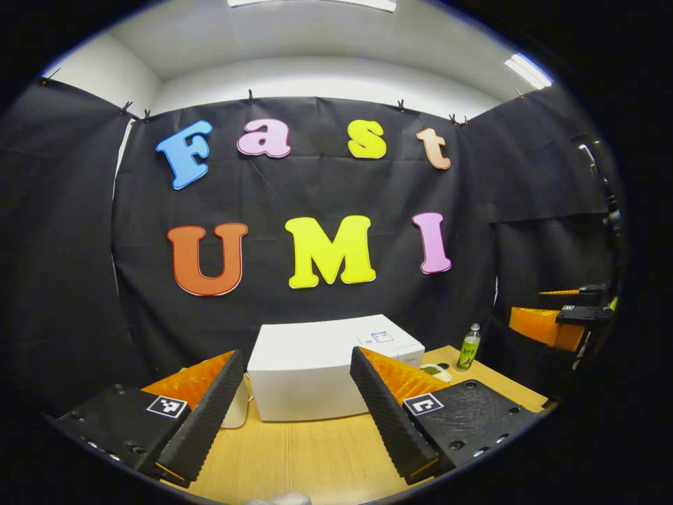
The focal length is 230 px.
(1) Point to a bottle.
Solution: <470, 346>
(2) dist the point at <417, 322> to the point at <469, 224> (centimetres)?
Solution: 60.2
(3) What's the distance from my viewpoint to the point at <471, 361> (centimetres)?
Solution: 60.0
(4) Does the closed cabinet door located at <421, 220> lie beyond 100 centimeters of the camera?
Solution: Can't see any closed cabinet door.
